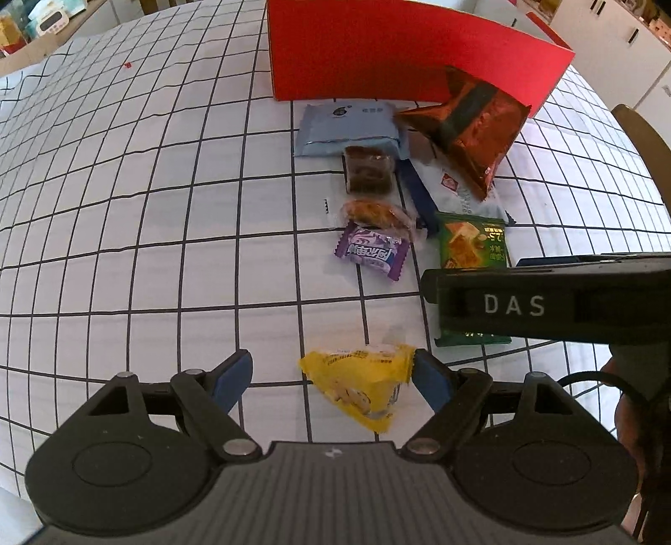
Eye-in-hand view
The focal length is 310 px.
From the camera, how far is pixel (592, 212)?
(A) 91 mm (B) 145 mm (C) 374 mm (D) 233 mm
(D)

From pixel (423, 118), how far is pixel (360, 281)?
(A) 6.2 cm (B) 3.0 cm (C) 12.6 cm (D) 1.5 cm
(C)

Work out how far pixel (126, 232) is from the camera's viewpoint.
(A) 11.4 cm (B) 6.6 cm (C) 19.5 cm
(C)

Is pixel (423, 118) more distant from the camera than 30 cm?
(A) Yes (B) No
(B)

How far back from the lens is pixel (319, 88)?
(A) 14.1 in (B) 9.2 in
(B)

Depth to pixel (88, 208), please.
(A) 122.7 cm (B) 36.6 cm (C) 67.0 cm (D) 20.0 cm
(D)

